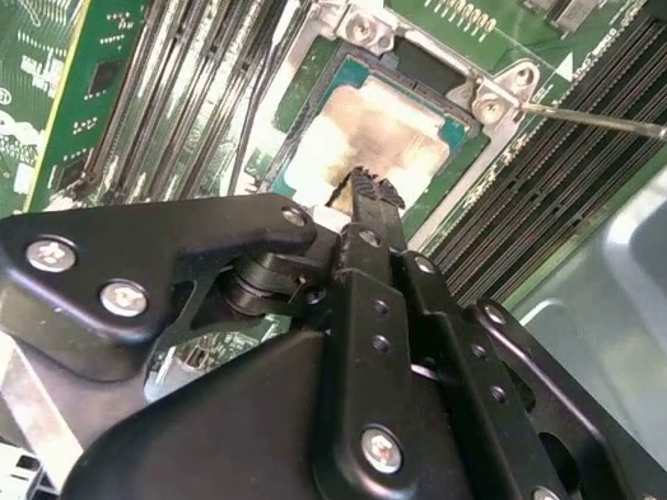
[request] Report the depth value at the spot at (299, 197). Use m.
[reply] 0.171 metres
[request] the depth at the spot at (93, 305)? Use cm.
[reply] 6.5 centimetres
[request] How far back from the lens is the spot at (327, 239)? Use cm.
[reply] 12.5 centimetres
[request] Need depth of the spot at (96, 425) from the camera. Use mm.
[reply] 62 millimetres
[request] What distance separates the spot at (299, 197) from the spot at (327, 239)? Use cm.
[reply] 4.9 centimetres
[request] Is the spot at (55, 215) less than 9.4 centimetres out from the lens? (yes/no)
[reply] yes
